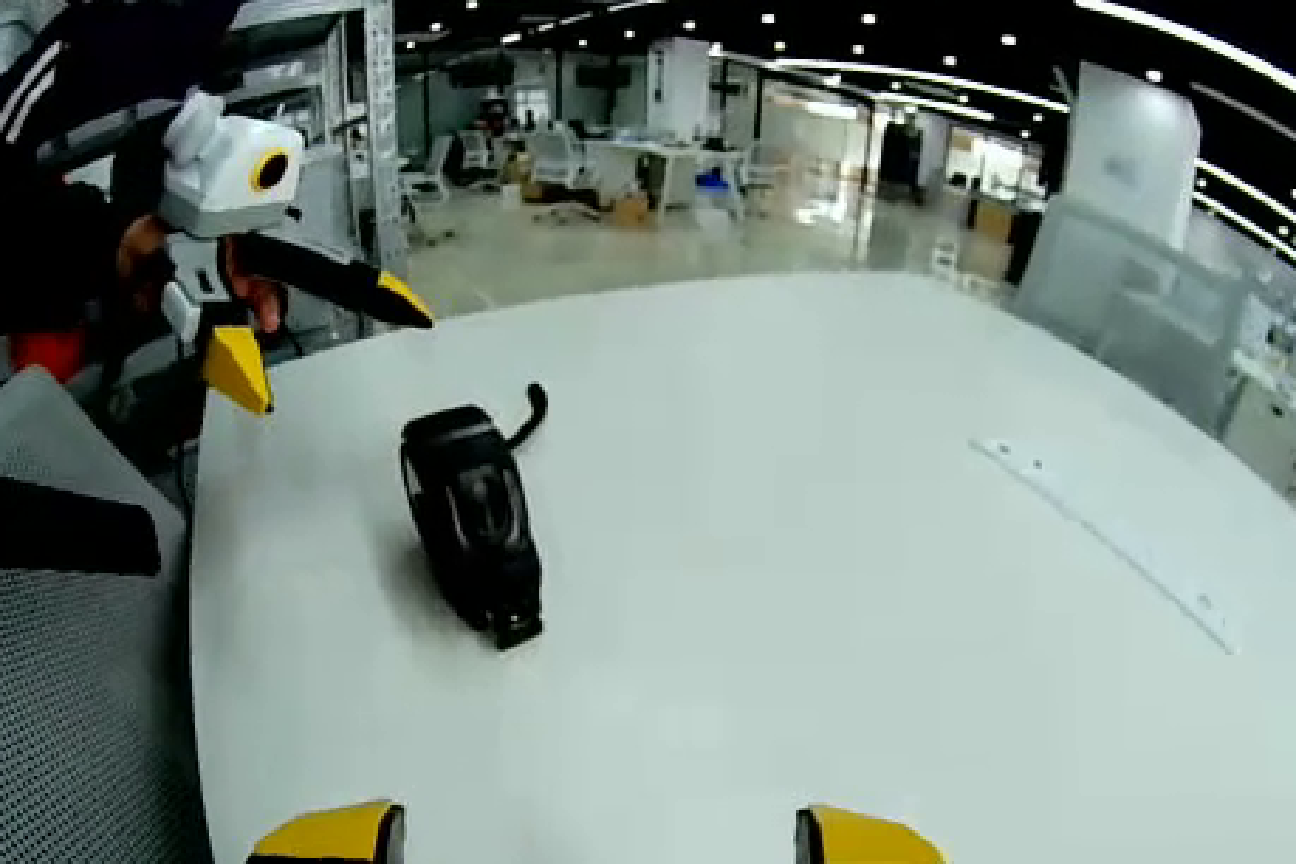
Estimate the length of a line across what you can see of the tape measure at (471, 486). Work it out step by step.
Actual size ~ 10.7 cm
Edge pixels: (468, 621), (473, 404)
Size in the image = sqrt((473 - 468)**2 + (621 - 404)**2) = 217 px
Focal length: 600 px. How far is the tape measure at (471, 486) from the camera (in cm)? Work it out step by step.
Distance from the camera = focal length * actual size / size in the image = 600 * 10.7 / 217 = 29.6 cm
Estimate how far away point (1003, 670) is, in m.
0.245
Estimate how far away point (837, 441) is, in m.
0.410
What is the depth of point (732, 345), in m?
0.547
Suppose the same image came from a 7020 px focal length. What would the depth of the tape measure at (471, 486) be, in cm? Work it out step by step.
Distance from the camera = focal length * actual size / size in the image = 7020 * 10.7 / 217 = 346.1 cm
